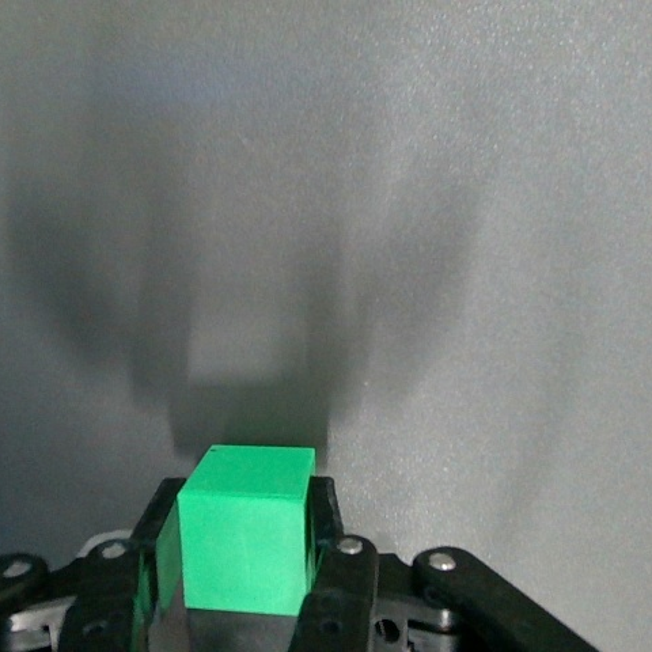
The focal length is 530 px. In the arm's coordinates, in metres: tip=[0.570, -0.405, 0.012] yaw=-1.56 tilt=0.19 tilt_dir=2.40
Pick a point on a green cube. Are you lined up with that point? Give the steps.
Green cube: at (247, 529)
Where the gripper would land: (248, 530)
Gap right in the picture ≈ 0.005 m
Gap up in the picture ≈ 0.018 m
Picture right, in the arm's axes = (cos(yaw), sin(yaw)) = (cos(-1.56), sin(-1.56)) = (0.011, -1.000)
Picture up, in the arm's axes = (-sin(yaw), cos(yaw)) = (1.000, 0.011)
Move = gap right × picture right + gap up × picture up = 0.005 × (0.011, -1.000) + 0.018 × (1.000, 0.011) = (0.018, -0.005) m
New position = tip + move = (0.570, -0.405) + (0.018, -0.005) = (0.588, -0.410) m
Length of the move = √(0.018² + (-0.005)²) = 0.019 m
Lined up (within 0.02 m)? 0.019 < 0.02, so yes
